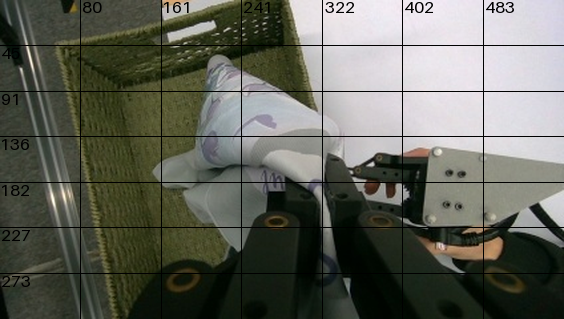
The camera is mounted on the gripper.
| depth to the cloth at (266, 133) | 111 millimeters |
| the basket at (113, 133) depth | 372 millimeters |
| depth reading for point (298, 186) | 92 millimeters |
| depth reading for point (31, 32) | 1079 millimeters |
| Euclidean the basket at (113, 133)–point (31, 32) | 1105 millimeters |
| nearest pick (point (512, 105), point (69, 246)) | Point (512, 105) |
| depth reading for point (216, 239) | 406 millimeters |
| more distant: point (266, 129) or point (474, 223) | Point (474, 223) |
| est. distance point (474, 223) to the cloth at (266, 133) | 169 millimeters |
